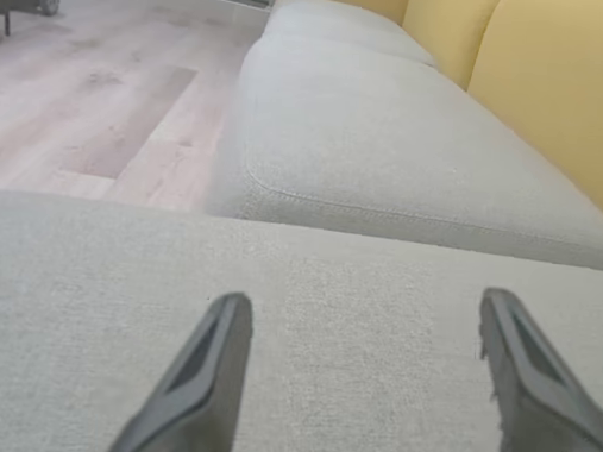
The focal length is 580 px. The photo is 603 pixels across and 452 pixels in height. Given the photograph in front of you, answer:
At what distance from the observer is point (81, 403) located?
279 millimetres

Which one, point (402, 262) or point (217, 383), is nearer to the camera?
point (217, 383)

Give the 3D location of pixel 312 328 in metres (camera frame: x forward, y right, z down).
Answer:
(0.357, 0.007, 0.064)

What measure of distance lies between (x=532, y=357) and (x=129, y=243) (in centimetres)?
38.0

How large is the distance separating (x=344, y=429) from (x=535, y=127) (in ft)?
3.55

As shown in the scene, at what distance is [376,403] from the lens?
0.30 m

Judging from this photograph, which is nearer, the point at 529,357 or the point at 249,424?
the point at 529,357

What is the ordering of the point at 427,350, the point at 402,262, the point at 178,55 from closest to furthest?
the point at 427,350 → the point at 402,262 → the point at 178,55

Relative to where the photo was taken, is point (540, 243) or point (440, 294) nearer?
point (440, 294)

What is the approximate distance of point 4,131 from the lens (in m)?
1.55

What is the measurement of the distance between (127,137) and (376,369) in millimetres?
1480

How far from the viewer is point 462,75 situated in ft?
5.92

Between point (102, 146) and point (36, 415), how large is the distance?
139.7 cm

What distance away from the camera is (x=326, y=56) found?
1298 mm

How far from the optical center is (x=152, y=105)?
1.99 metres

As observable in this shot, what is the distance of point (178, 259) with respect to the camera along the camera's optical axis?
41.5 cm

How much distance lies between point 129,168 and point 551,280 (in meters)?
1.19

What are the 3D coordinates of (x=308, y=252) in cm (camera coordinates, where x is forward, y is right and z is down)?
(46.3, 0.7, 2.1)

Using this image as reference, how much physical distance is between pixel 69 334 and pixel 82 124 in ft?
4.90

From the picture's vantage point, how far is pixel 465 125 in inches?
39.91

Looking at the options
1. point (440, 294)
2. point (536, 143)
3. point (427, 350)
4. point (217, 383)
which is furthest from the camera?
point (536, 143)

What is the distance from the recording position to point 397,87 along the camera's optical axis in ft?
3.84

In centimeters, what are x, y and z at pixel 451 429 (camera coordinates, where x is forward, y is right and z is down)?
(29.5, 7.9, 10.8)
